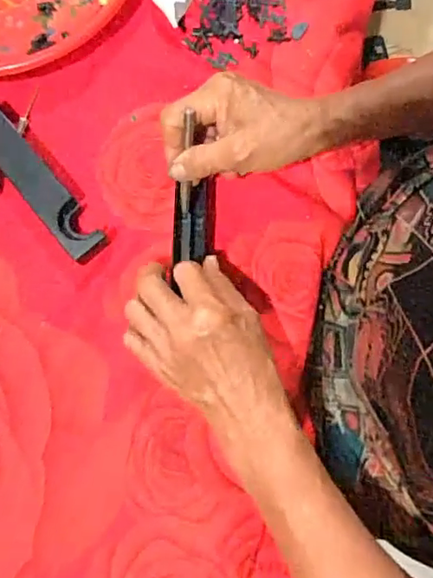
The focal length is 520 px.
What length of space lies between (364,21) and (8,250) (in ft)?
1.200

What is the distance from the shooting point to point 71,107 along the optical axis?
418 millimetres

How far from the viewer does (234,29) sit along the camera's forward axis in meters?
0.423

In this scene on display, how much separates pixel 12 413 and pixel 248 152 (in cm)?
25.3

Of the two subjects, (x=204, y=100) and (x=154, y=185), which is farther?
(x=154, y=185)

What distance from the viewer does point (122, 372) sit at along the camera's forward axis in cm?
40.0

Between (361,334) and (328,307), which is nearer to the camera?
(361,334)

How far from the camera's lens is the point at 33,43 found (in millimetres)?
418

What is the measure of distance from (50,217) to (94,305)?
75mm

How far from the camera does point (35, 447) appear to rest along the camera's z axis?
0.390m

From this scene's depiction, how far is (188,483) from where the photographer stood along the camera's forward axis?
392mm

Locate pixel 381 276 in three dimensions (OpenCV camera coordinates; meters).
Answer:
(0.106, -0.010, 0.341)

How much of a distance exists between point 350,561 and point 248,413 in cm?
9.7

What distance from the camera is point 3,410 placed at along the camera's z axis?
0.395 metres

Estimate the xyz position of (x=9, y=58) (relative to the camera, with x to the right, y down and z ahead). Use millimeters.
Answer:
(-179, -198, 415)

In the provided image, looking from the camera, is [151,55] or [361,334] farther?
[151,55]

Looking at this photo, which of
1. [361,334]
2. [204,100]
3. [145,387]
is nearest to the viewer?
[204,100]

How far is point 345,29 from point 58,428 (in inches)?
15.88

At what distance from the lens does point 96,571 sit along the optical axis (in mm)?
379

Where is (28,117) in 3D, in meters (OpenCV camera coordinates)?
(-0.157, -0.143, 0.411)

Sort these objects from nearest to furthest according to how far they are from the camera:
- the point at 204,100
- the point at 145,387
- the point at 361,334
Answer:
1. the point at 204,100
2. the point at 361,334
3. the point at 145,387

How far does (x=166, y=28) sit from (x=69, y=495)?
371mm

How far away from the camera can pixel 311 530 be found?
0.332 m
